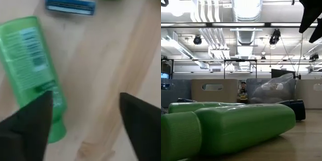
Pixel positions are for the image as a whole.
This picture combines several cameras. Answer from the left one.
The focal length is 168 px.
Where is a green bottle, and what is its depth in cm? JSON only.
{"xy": [26, 60], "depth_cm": 11.9}
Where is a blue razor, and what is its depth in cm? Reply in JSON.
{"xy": [70, 6], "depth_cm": 13.6}
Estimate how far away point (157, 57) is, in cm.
17.6
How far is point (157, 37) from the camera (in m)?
0.174
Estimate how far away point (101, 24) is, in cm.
15.7
